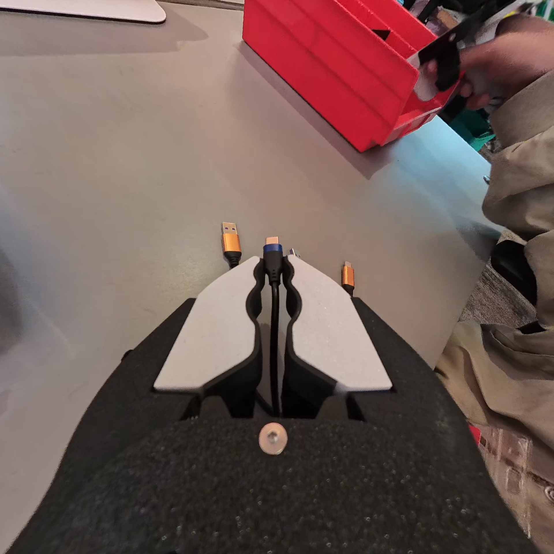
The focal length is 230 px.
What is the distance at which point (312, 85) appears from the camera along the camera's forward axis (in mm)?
323

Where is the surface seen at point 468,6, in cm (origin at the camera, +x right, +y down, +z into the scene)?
(105.0, -148.7, 127.6)

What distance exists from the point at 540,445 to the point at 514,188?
0.869ft

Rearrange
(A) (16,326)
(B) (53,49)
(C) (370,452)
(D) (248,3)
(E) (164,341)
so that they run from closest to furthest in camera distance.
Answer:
(C) (370,452) → (E) (164,341) → (A) (16,326) → (B) (53,49) → (D) (248,3)

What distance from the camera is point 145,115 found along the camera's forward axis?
23.1 cm

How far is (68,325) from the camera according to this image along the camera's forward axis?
0.140 metres

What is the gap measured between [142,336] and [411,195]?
0.371 m

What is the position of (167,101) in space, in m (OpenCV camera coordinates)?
(-0.118, -0.189, 0.250)

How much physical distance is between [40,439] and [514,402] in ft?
1.190

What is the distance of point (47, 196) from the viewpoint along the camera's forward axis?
167 millimetres

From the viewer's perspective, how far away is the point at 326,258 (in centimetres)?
23.1

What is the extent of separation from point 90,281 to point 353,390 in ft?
0.567

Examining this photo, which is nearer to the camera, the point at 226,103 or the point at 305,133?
the point at 226,103

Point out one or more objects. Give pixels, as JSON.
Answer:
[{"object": "glossy blue-collared cable", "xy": [272, 255]}]

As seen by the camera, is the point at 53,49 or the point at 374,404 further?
the point at 53,49

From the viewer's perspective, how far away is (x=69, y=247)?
0.158 m

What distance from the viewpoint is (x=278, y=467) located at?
0.045 meters

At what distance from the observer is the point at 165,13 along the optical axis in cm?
32.3
